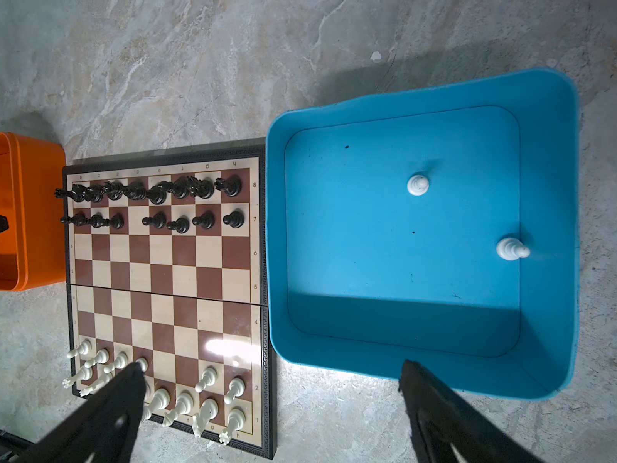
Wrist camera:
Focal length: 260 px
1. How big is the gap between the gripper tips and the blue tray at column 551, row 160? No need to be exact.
208mm
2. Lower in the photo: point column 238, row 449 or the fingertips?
point column 238, row 449
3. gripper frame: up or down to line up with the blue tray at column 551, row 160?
up
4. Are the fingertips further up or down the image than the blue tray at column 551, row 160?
down
